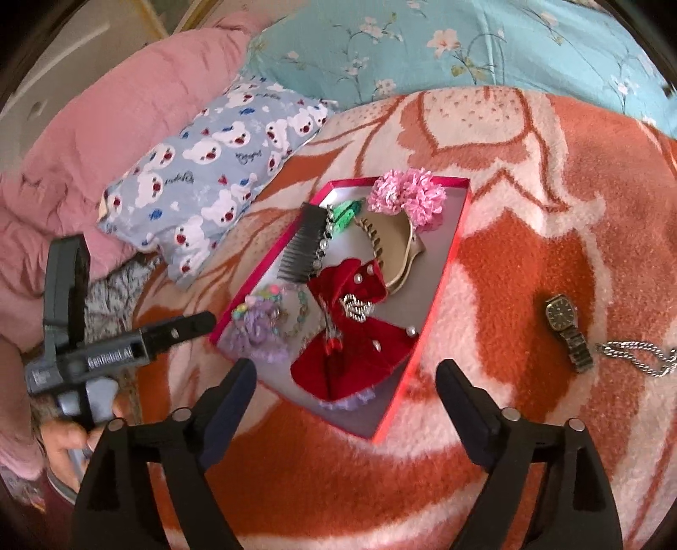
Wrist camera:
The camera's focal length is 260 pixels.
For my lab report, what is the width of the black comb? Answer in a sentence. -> I'd say 1.7 inches.
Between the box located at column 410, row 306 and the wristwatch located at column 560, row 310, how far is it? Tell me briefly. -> 5.5 inches
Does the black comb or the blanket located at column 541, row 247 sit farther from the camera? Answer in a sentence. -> The black comb, it's more distant.
